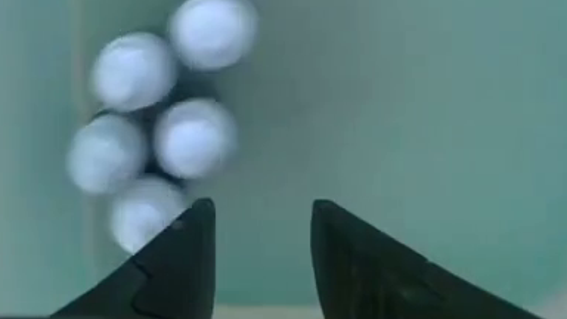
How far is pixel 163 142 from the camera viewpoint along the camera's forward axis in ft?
0.35

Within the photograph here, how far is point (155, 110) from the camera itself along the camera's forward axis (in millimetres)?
121

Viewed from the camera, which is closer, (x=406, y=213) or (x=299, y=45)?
(x=299, y=45)

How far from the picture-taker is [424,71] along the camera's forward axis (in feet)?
0.50

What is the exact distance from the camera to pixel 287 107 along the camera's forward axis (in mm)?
150

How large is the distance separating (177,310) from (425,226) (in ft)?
0.40

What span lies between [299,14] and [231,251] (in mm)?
80

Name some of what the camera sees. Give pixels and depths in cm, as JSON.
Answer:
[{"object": "tray", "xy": [409, 65], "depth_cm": 15.1}]

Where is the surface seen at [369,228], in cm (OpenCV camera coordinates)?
(1.6, 1.3, 9.3)

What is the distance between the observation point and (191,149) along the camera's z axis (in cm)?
10.8

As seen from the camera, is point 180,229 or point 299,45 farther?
point 299,45

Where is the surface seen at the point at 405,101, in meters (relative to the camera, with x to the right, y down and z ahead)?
(0.037, -0.018, 0.154)

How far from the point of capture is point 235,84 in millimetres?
146

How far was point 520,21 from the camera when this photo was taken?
0.15 meters

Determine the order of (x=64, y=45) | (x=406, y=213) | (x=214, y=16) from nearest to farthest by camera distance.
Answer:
(x=214, y=16)
(x=64, y=45)
(x=406, y=213)

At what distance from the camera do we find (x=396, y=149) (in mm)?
159

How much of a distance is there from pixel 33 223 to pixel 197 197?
0.185 feet

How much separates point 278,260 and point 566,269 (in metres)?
0.10
